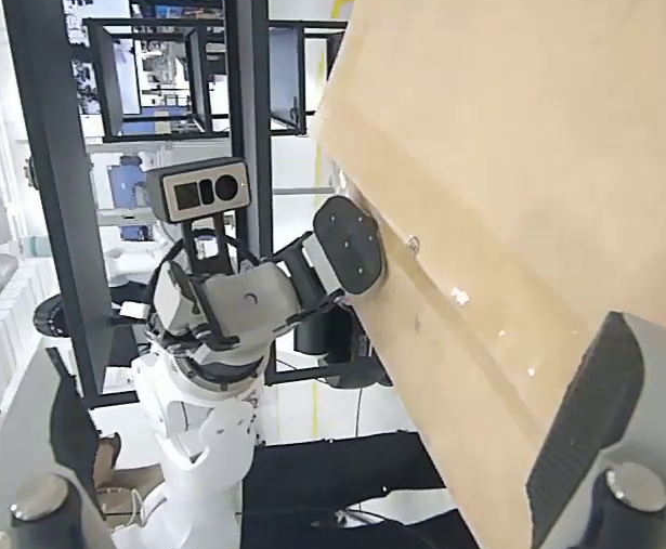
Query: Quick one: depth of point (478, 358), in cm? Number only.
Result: 22.7
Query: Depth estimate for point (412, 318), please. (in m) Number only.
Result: 0.286
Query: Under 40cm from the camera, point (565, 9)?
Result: yes
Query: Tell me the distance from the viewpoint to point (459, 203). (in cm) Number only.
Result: 19.6
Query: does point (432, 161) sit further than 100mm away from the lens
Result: yes
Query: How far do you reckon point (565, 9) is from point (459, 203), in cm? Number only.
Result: 7.2
